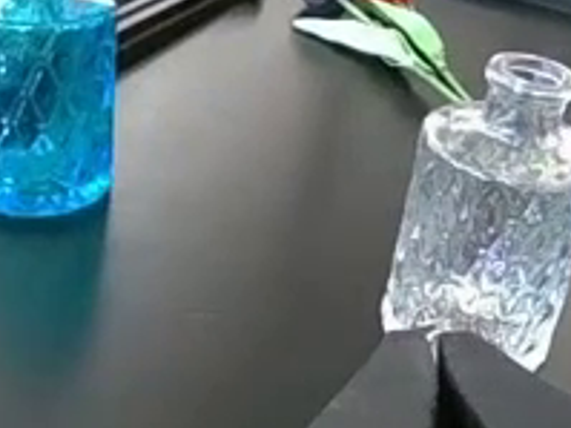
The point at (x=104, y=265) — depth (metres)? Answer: 0.363 metres.
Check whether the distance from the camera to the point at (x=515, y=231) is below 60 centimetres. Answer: Yes.
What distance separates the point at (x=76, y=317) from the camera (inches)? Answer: 13.2 inches.
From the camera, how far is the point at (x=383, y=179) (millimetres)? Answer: 445 millimetres.
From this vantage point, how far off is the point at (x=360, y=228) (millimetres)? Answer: 406 millimetres.
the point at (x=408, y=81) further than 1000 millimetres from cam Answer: No.
